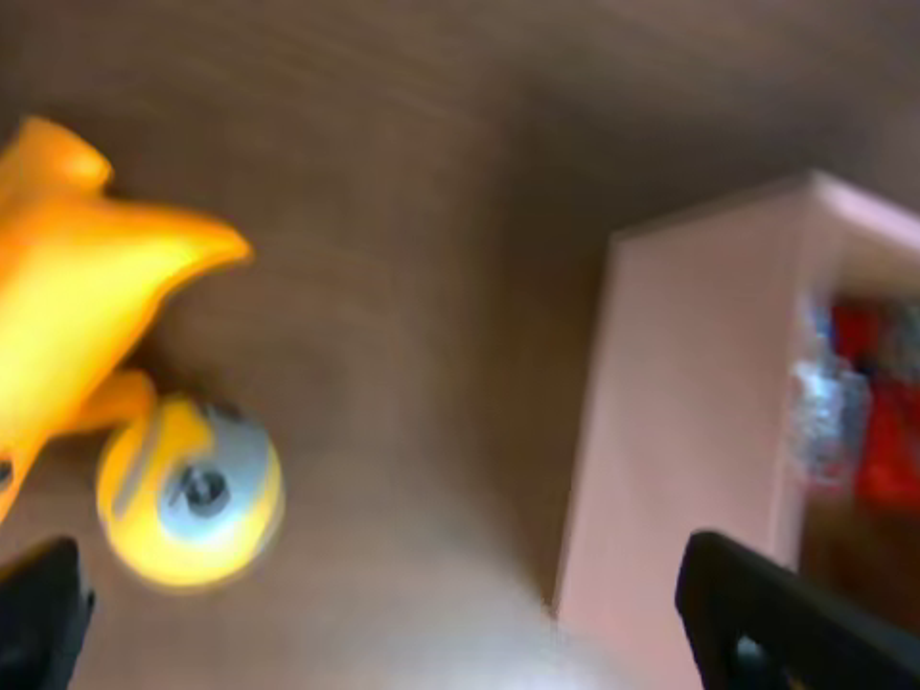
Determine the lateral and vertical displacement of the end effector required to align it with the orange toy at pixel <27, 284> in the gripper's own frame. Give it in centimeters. Left 9.2 centimeters and up 1.6 centimeters.
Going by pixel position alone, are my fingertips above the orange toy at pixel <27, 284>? No.
